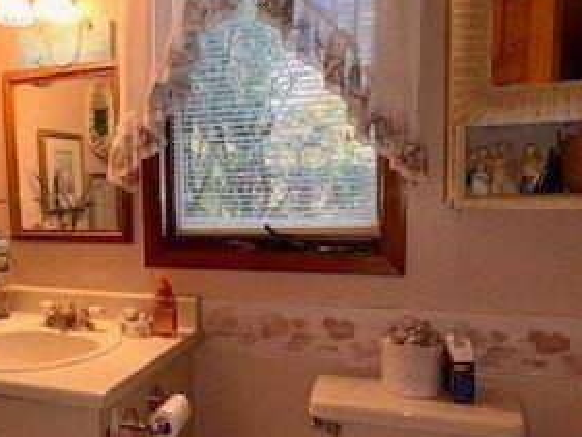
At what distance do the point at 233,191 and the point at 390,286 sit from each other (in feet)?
1.91

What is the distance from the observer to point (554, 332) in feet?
5.25

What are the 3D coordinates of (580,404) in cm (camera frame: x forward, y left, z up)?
(160, -77, -52)

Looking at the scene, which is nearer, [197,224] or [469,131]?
[469,131]

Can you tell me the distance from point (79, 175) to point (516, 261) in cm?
144

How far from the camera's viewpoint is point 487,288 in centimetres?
163

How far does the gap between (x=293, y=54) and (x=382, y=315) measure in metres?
0.83

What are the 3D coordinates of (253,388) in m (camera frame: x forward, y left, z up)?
(1.75, 0.14, -0.57)

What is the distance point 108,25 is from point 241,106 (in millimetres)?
554

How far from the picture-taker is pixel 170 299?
170 centimetres

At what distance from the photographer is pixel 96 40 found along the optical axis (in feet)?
5.89

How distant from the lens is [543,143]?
1531mm

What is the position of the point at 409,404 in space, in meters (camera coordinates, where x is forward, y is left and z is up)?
(1.45, -0.29, -0.49)

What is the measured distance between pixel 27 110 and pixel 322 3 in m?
1.13

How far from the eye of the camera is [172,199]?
5.96 ft

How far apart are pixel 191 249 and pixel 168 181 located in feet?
0.83

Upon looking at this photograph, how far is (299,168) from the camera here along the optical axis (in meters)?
1.73

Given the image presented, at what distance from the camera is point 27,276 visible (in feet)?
6.30

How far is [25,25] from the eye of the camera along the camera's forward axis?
5.82ft

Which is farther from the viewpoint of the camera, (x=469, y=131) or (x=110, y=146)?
(x=110, y=146)

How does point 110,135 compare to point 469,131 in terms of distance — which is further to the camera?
point 110,135
